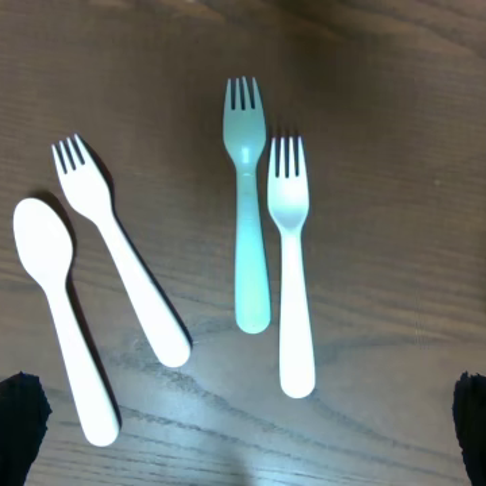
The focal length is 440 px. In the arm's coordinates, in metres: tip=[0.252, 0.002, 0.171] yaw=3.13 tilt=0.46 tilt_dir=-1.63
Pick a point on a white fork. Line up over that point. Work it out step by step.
White fork: at (84, 184)
Spot straight below the gripper: (236, 298)
Gap right in the image ≈ -0.095 m
Gap up in the image ≈ 0.071 m
Image right, in the arm's axes = (cos(yaw), sin(yaw)) = (cos(3.13), sin(3.13)) = (-1.000, 0.012)
Image up, in the arm's axes = (-sin(yaw), cos(yaw)) = (-0.012, -1.000)
Move = gap right × image right + gap up × image up = -0.095 × (-1.000, 0.012) + 0.071 × (-0.012, -1.000) = (0.094, -0.072) m
New position = tip + move = (0.252, 0.002) + (0.094, -0.072) = (0.346, -0.070) m
Length of the move = √(0.094² + (-0.072)²) = 0.118 m
Lined up already (within 0.02 m)? 0.118 ≥ 0.02, so no
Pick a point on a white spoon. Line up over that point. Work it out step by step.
White spoon: at (45, 247)
Spot straight below the gripper: (236, 298)
Gap right in the image ≈ -0.119 m
Gap up in the image ≈ 0.032 m
Image right, in the arm's axes = (cos(yaw), sin(yaw)) = (cos(3.13), sin(3.13)) = (-1.000, 0.012)
Image up, in the arm's axes = (-sin(yaw), cos(yaw)) = (-0.012, -1.000)
Move = gap right × image right + gap up × image up = -0.119 × (-1.000, 0.012) + 0.032 × (-0.012, -1.000) = (0.119, -0.033) m
New position = tip + move = (0.252, 0.002) + (0.119, -0.033) = (0.371, -0.031) m
Length of the move = √(0.119² + (-0.033)²) = 0.123 m
Lined up already (within 0.02 m)? 0.123 ≥ 0.02, so no
